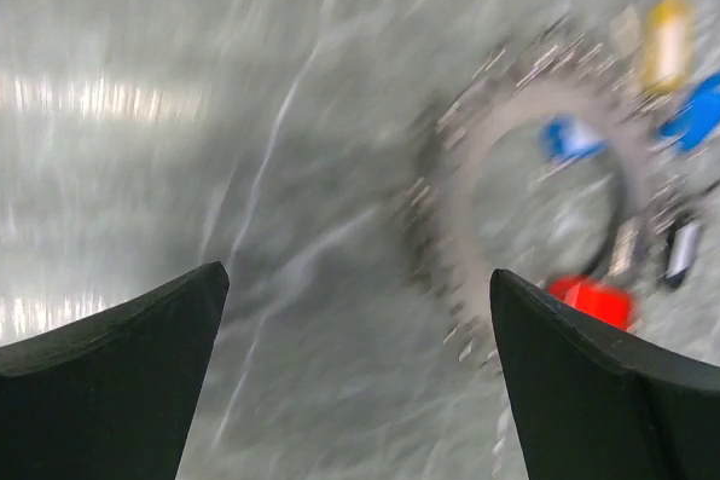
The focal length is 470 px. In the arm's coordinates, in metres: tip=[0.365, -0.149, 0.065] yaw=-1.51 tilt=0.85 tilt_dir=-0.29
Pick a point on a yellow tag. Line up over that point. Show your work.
Yellow tag: at (669, 35)
Going straight down, the gripper lands at: (314, 249)
Error right in the image: about 0.184 m
Error up in the image: about 0.104 m
Image right, in the arm's axes = (cos(yaw), sin(yaw)) = (cos(-1.51), sin(-1.51)) = (0.061, -0.998)
Image up, in the arm's axes = (-sin(yaw), cos(yaw)) = (0.998, 0.061)
Move = error right * image right + error up * image up = 0.184 * (0.061, -0.998) + 0.104 * (0.998, 0.061) = (0.115, -0.177) m
Goal = tip + move = (0.365, -0.149) + (0.115, -0.177) = (0.480, -0.326) m
Distance to move = sqrt(0.115^2 + (-0.177)^2) = 0.211 m
Lined up before the move (within 0.02 m)? 0.211 >= 0.02, so no
